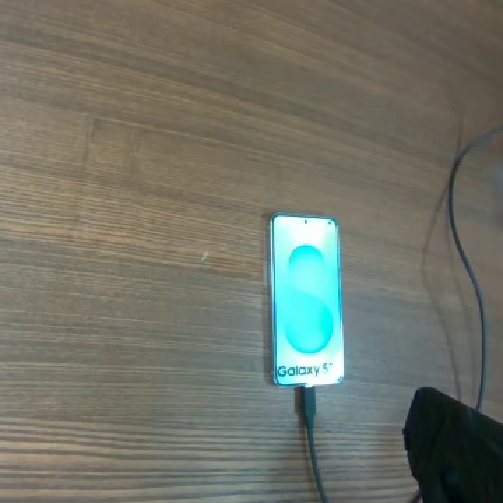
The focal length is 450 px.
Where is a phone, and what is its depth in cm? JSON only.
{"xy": [306, 285], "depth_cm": 39.3}
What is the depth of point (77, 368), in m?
0.32
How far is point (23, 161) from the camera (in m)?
0.33
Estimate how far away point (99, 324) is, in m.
0.33
